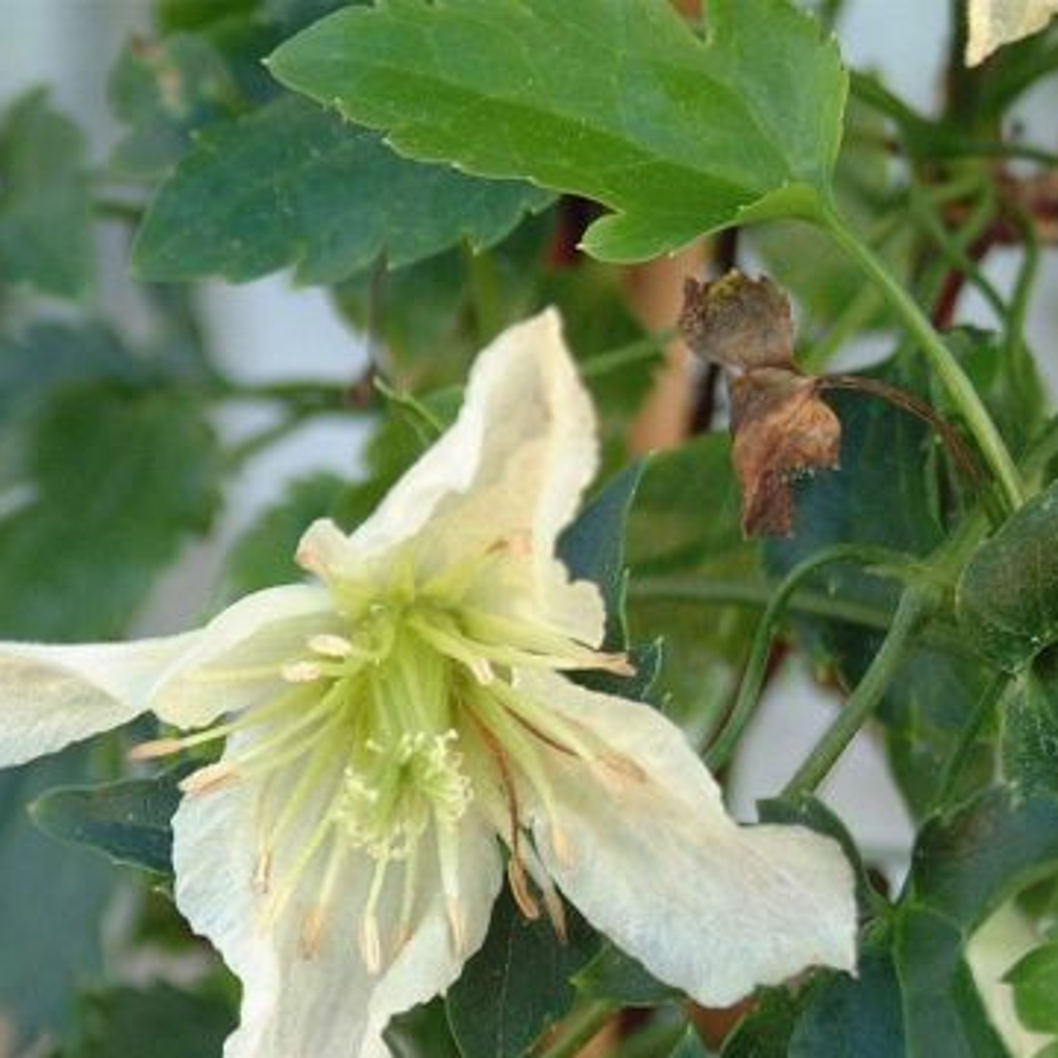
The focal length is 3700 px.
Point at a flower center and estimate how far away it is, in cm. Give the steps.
Location: (395, 756)
Edges: (260, 886), (548, 627)
Apparent size = sqrt((548 - 260)^2 + (886 - 627)^2) = 387 px
True size ≈ 2.1 cm
Distance = focal length * true size / apparent size = 3700 * 2.1 / 387 = 20.1 cm
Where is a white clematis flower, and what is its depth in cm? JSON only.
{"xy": [398, 783], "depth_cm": 20.3}
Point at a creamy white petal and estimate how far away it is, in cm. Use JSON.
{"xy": [310, 1018], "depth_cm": 19.8}
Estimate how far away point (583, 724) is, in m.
0.191
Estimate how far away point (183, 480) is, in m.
0.298
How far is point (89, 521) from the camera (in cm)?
29.8
